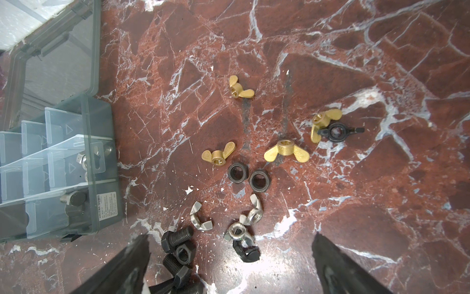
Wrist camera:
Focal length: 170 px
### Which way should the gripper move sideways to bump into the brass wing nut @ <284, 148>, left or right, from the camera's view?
Right.

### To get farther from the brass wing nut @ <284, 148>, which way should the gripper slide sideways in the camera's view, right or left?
Left.

